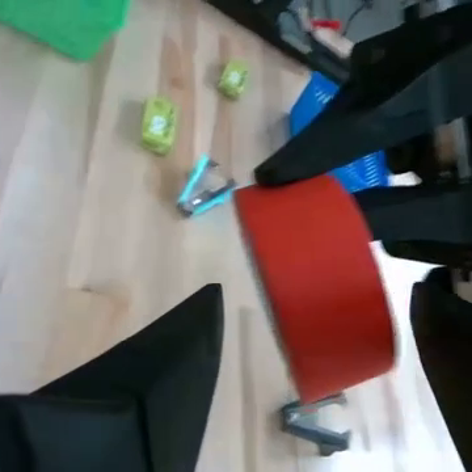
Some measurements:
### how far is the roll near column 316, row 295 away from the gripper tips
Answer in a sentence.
The distance separating the roll near column 316, row 295 from the fingertips is 1.1cm.

